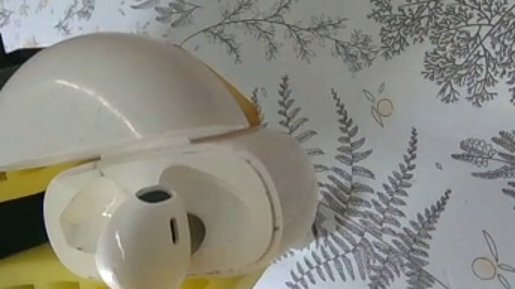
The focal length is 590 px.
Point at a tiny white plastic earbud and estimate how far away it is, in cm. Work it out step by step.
Pixel: (142, 256)
Endpoints: (108, 223), (189, 264)
Apparent span = √((189 - 108)² + (264 - 223)²) = 91 px
Physical span ≈ 1.3 cm
Distance = focal length × physical span / apparent span = 590 × 1.3 / 91 = 8.4 cm
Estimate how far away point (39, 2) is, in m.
0.473
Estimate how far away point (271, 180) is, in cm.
8.3
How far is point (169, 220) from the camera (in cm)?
8.4
